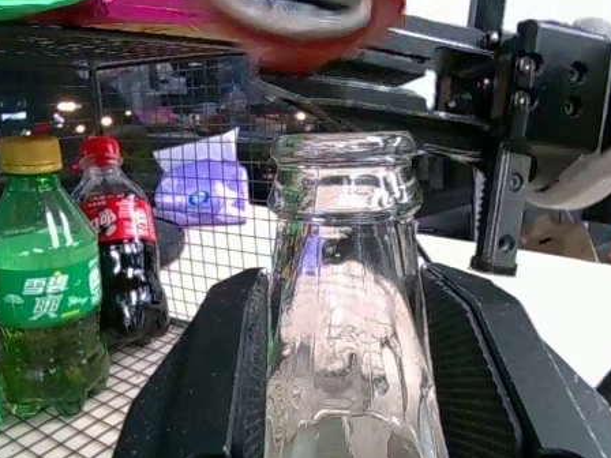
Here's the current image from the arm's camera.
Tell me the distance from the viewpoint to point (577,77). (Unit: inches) 5.8 in
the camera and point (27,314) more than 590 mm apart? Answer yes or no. no
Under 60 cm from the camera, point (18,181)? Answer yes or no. yes
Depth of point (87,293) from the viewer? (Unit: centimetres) 31.4 cm
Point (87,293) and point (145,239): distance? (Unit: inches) 3.5 in
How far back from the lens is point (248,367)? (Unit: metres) 0.085 m
